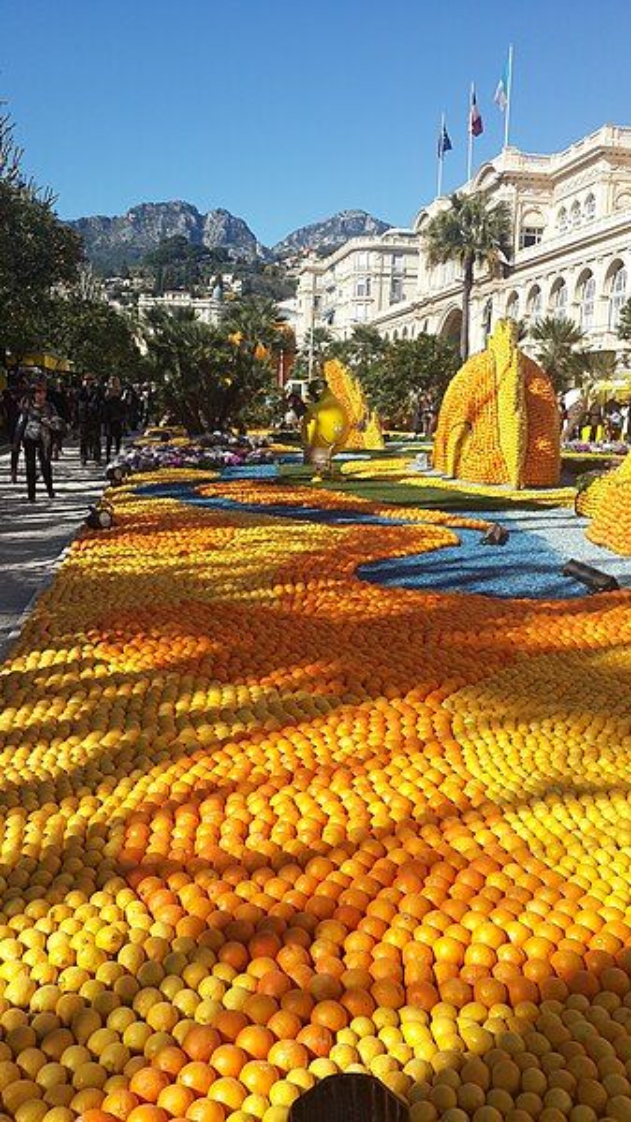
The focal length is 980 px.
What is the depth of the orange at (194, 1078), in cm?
258.4
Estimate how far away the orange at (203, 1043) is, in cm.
269.9
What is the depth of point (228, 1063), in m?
2.634
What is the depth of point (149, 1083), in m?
2.555
